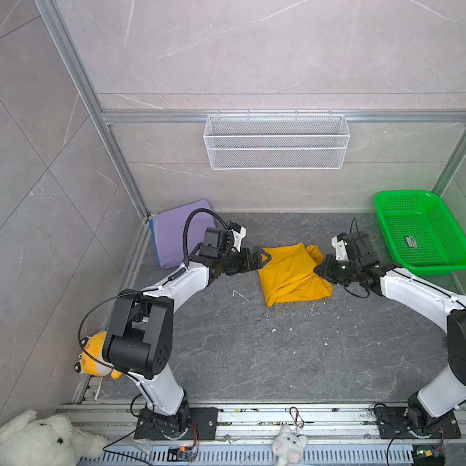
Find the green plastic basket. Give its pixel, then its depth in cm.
(422, 240), 114.1 cm
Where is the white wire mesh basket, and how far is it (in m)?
(229, 145), 0.900 m
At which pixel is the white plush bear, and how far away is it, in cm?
(26, 439), 55.7 cm
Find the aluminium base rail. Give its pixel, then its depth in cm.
(236, 423), 76.2 cm
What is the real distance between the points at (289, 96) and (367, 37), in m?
0.250
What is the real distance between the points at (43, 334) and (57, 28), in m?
0.766
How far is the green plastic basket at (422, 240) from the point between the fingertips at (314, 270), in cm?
51.2
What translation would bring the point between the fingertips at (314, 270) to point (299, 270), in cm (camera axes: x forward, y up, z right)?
9.9, -1.1, -3.8
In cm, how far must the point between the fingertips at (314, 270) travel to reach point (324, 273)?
11.1
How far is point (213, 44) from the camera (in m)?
0.790
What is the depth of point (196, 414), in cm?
76.2
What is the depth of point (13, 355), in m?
0.646
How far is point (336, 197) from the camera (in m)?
1.213
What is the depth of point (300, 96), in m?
0.898
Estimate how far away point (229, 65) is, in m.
0.830
